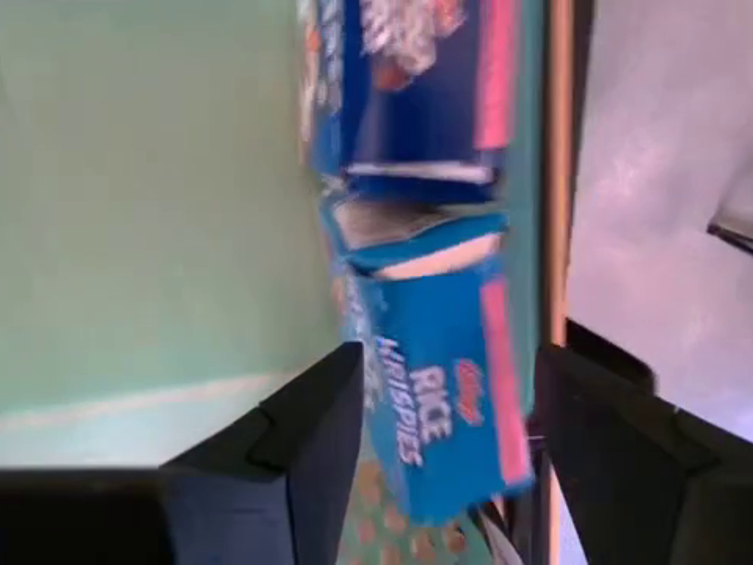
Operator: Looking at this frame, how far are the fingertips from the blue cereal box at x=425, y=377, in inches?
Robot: 0.6
